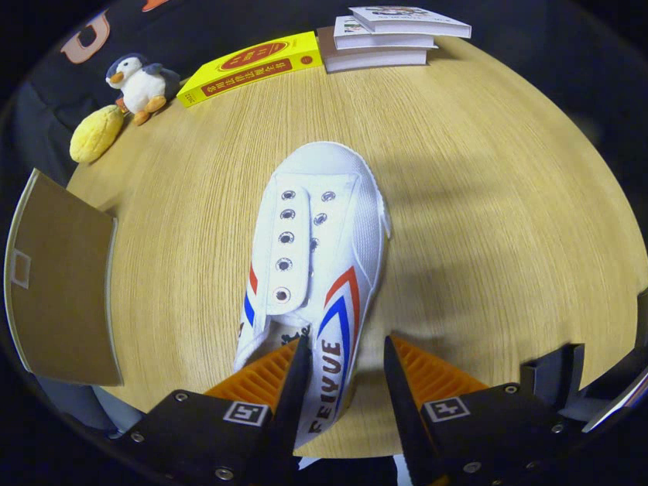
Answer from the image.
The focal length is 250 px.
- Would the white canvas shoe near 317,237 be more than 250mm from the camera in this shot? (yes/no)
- No
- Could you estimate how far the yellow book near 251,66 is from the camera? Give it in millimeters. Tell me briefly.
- The depth of the yellow book near 251,66 is 306mm.
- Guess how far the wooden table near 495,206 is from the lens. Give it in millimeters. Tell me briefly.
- In this image, the depth of the wooden table near 495,206 is roughly 175mm.
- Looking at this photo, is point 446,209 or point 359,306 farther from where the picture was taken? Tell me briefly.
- Out of point 446,209 and point 359,306, the one further from the camera is point 446,209.
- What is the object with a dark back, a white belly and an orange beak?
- A plush penguin
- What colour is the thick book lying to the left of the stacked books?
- Yellow with red markings
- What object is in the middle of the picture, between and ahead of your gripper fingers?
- A canvas shoe
